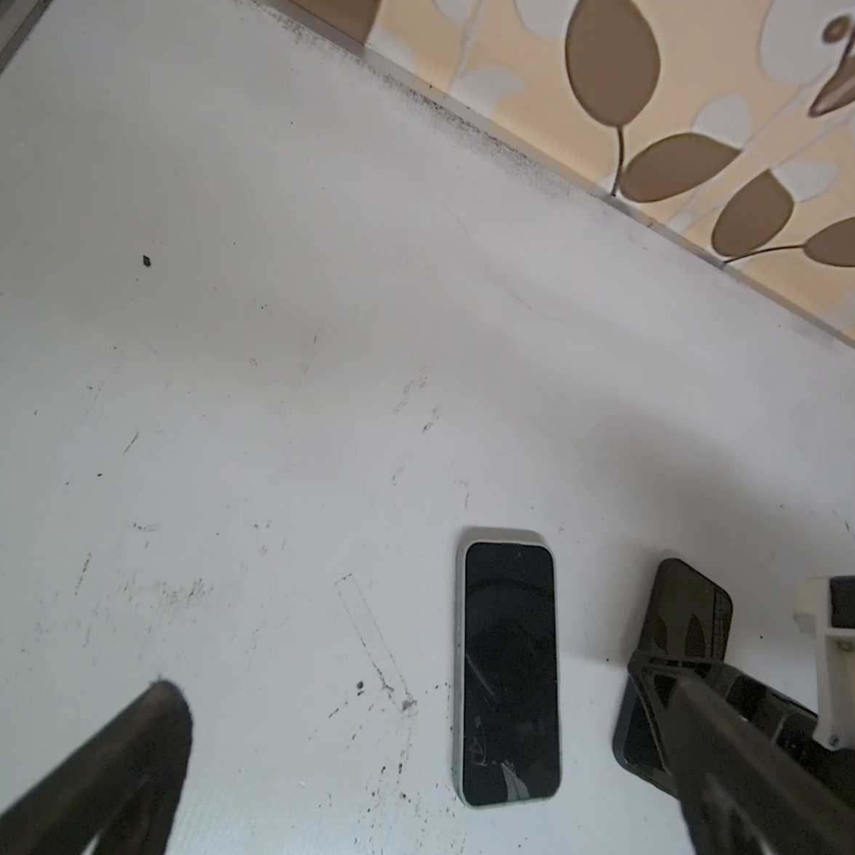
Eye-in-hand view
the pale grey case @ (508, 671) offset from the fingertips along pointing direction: 15.9 cm.
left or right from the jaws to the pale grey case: Right.
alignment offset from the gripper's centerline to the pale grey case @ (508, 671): Right 5.5 cm and down 18.7 cm.
